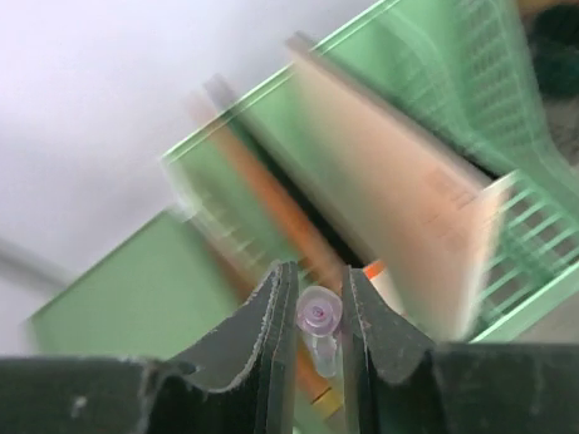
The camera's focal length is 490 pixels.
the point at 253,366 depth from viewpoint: 7.1 cm
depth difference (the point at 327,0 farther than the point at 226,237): 21.8 cm
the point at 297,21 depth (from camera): 67.3 cm
